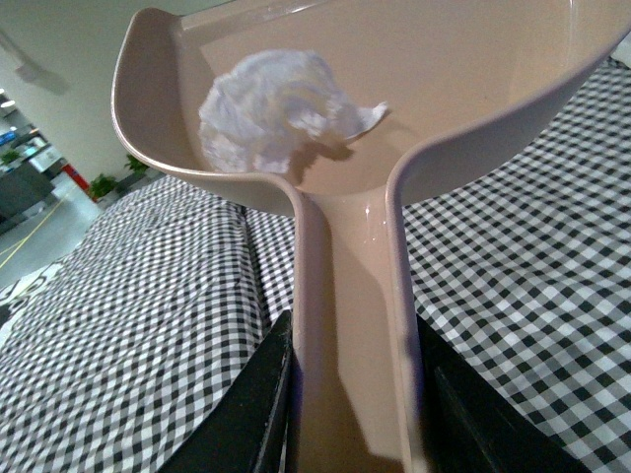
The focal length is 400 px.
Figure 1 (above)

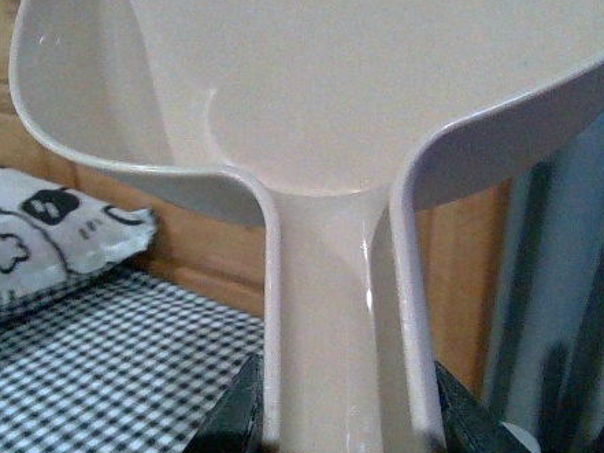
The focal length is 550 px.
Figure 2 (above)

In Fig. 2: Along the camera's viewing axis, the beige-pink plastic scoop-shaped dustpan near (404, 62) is 0.20 metres out.
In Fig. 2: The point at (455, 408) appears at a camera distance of 0.08 metres.
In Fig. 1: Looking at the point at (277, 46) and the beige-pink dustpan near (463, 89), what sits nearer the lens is the beige-pink dustpan near (463, 89).
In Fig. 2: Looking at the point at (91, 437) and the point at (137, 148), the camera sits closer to the point at (137, 148).
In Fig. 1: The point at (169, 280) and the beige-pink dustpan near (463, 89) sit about 0.61 metres from each other.
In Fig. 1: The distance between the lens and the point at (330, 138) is 0.18 metres.
